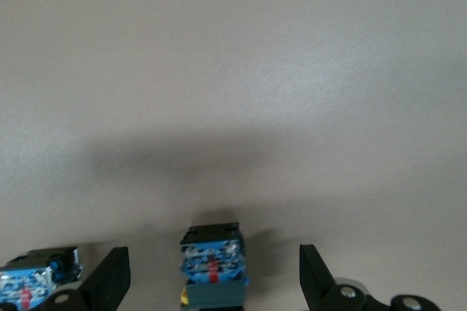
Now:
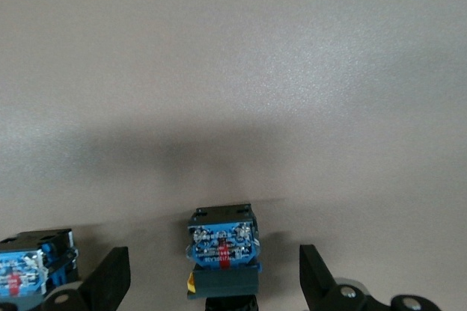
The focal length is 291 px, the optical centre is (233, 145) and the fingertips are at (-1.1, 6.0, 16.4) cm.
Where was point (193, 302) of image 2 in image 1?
out of view
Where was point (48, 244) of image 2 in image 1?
[56, 262]
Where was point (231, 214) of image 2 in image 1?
[220, 232]
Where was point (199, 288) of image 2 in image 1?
[192, 301]
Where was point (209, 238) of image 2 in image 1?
[200, 255]
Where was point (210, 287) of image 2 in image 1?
[202, 299]
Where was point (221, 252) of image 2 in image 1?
[210, 267]
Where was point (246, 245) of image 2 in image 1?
[233, 261]
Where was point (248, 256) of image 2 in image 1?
[234, 270]
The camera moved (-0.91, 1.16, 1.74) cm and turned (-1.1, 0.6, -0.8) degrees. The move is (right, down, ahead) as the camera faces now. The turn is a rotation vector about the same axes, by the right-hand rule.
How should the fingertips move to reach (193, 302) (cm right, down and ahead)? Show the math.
In image 1: out of view, so can't triangulate
Depth ≈ 18.1 cm
Right of the camera = (x - centre x) × depth / focal length = (193 - 233) × 18.1 / 291 = -2.5 cm
Down from the camera = (y - centre y) × depth / focal length = (302 - 145) × 18.1 / 291 = 9.8 cm
Offset = (right, down, depth) - fingertips = (-2.5, 9.8, 18.1) - (-1.1, 6.0, 16.4) = (-1.4, 3.8, 1.7) cm
Would closing now pinch that exact spot? no
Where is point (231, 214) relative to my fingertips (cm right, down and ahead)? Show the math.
In image 1: (220, 232)
Lens distortion: small
With the camera's turn undone = (220, 232) rotated by (1.1, -0.6, 0.8) degrees = (216, 226)
Shift in x = 216 - 231 = -15 px
Pixels from centre = 216 - 233 = -17 px
Depth = (focal length × move right - pixels from centre × move ahead) / shift = (291 × (-0.91) - (-17) × 1.74) / (-15) = (-264.81 - (-29.58)) / (-15) = -235.23 / (-15) = 15.7 cm
Right of the camera = (x - centre x) × depth / focal length = (231 - 233) × 15.7 / 291 = -0.1 cm
Down from the camera = (y - centre y) × depth / focal length = (214 - 145) × 15.7 / 291 = 3.7 cm
Offset = (right, down, depth) - fingertips = (-0.1, 3.7, 15.7) - (-1.1, 6.0, 16.4) = (1.0, -2.3, -0.7) cm
Would closing now pinch that exact spot? no
